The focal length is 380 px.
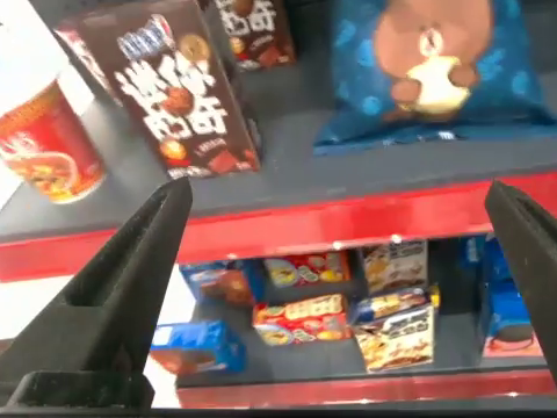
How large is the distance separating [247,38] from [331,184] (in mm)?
250

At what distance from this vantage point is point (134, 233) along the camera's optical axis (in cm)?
9.8

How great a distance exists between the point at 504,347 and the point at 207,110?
52.1 cm

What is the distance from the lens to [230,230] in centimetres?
33.0

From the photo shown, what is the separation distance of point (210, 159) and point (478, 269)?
0.485 metres

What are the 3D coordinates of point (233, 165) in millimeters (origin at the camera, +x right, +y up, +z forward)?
(-39, 39, 349)

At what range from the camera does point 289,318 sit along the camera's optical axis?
60.3 cm

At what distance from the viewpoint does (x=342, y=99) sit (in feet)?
1.044

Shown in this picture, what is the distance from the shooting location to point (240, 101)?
0.315m

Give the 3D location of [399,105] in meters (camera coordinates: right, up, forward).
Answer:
(0.094, 0.081, 0.292)

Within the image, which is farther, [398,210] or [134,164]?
[134,164]

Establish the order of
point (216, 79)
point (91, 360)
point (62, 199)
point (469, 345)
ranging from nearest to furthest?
point (91, 360), point (216, 79), point (62, 199), point (469, 345)

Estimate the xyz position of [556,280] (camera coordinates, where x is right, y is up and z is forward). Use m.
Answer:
(0.063, -0.016, 0.082)

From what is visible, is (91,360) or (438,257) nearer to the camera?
(91,360)

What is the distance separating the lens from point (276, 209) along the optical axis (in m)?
0.319

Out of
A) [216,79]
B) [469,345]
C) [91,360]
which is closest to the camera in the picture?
[91,360]

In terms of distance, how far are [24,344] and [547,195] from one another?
0.323 metres

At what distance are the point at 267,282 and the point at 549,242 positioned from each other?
65.7cm

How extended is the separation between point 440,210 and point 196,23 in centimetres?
21.9

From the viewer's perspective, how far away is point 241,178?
351 millimetres

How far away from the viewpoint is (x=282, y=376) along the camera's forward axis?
2.040ft

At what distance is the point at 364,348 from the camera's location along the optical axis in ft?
1.737
